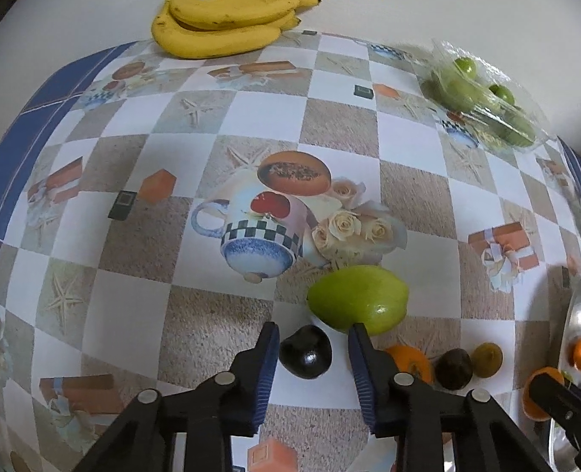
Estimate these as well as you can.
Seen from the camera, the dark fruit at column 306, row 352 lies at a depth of 4.7 in.
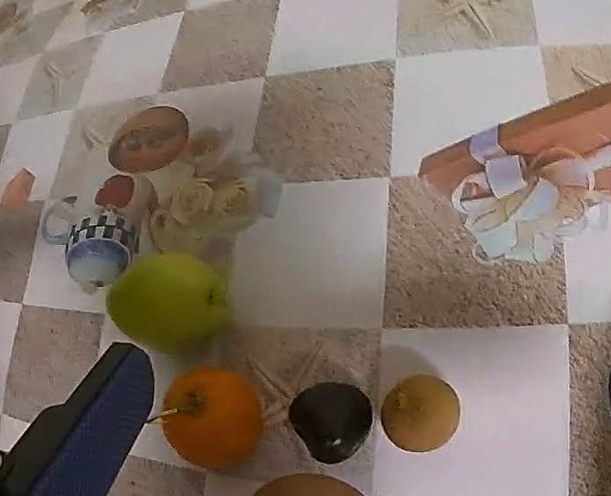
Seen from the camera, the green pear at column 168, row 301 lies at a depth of 7.5 in.
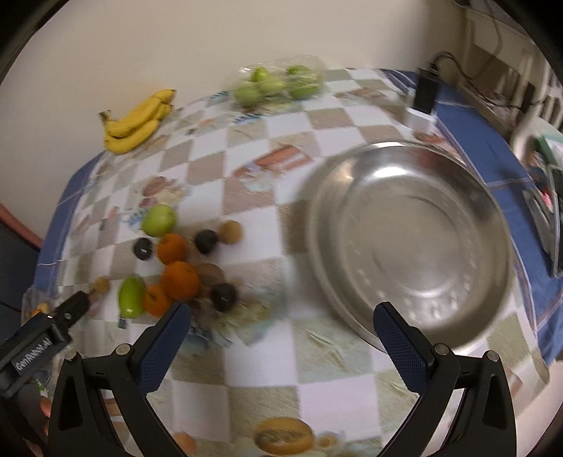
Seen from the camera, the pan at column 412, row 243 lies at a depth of 7.4 in.
